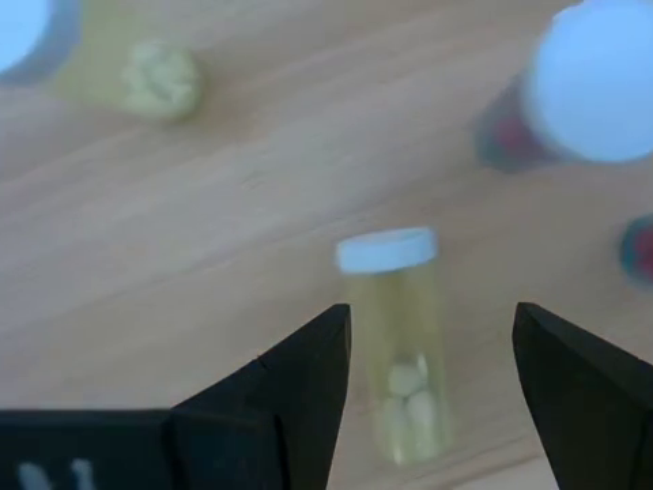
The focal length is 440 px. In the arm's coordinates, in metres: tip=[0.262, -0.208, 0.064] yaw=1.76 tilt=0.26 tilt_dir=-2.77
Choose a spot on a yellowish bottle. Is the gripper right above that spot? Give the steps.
Yellowish bottle: pixel (402, 342)
Where the gripper would land: (428, 287)
Gap right in the image ≈ -0.009 m
Gap up in the image ≈ -0.014 m
Image right, in the arm's axes = (cos(yaw), sin(yaw)) = (cos(1.76), sin(1.76)) = (-0.188, 0.982)
Image up, in the arm's axes = (-sin(yaw), cos(yaw)) = (-0.982, -0.188)
Move = gap right * image right + gap up * image up = -0.009 * (-0.188, 0.982) + (-0.014) * (-0.982, -0.188) = (0.015, -0.006) m
Goal = tip + move = (0.262, -0.208) + (0.015, -0.006) = (0.277, -0.214) m
Distance to move = sqrt(0.015^2 + (-0.006)^2) = 0.016 m
Lined up (within 0.02 m)? 0.016 < 0.02, so yes
